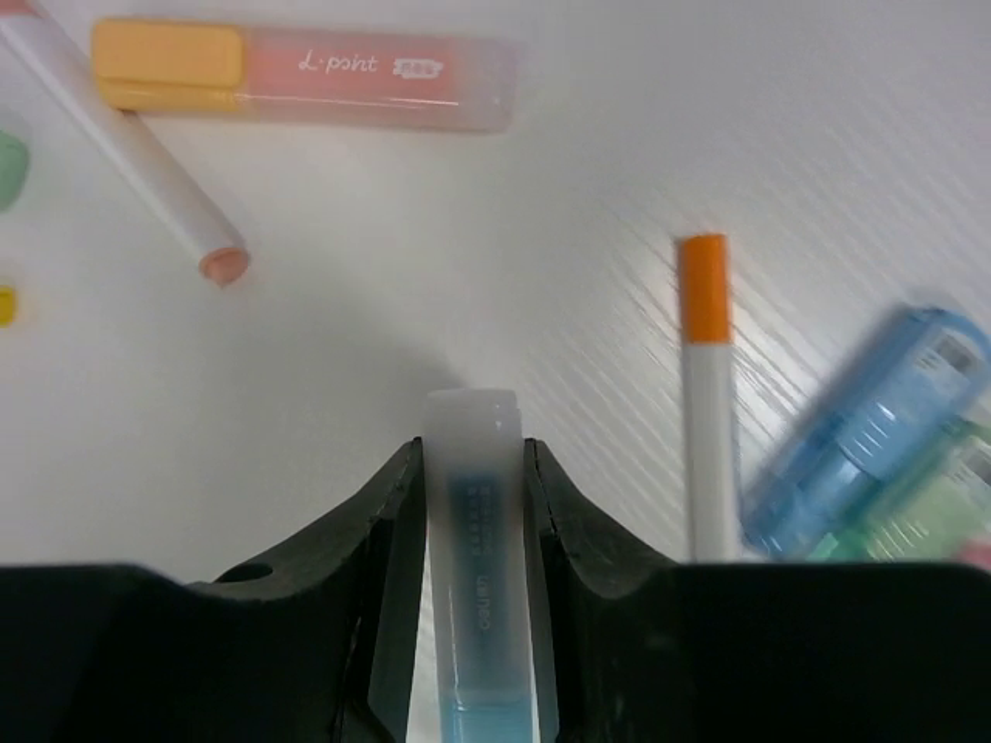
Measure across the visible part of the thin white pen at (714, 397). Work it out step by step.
Physical span ~ 1.6 cm
Edge pixels: (683, 399), (733, 397)
Span in the image = sqrt((733 - 683)**2 + (399 - 397)**2) = 50 px
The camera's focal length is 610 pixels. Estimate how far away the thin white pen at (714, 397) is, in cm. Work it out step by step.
Distance from the camera = focal length * physical span / span in the image = 610 * 1.6 / 50 = 19.5 cm
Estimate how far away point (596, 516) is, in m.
0.096
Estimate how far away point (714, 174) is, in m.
0.180
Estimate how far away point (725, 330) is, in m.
0.178
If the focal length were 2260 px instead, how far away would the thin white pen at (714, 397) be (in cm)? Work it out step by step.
Distance from the camera = focal length * physical span / span in the image = 2260 * 1.6 / 50 = 72.3 cm
